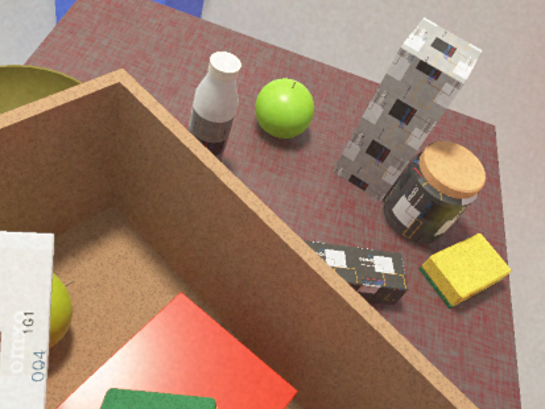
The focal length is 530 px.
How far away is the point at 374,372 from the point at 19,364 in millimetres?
235

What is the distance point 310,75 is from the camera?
0.789 m

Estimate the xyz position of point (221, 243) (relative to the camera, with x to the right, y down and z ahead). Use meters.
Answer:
(-0.043, 0.033, 0.441)

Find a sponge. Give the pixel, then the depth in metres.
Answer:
(465, 269), 0.600 metres

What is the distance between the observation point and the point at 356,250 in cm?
56.7

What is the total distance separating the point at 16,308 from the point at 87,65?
0.473 m

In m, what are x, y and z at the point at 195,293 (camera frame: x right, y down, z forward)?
(-0.076, 0.088, 0.521)

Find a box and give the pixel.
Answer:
(407,107)

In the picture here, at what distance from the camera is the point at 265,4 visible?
2296mm

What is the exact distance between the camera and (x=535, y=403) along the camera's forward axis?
1462mm

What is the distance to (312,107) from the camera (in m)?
0.661

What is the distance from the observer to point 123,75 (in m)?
0.436

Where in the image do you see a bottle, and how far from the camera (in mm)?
(215,103), 538 mm

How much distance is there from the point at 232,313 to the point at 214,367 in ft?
0.348

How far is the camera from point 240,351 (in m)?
0.395

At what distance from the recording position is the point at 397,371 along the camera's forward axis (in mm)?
359

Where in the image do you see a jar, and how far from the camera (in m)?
(434,191), 0.579 m
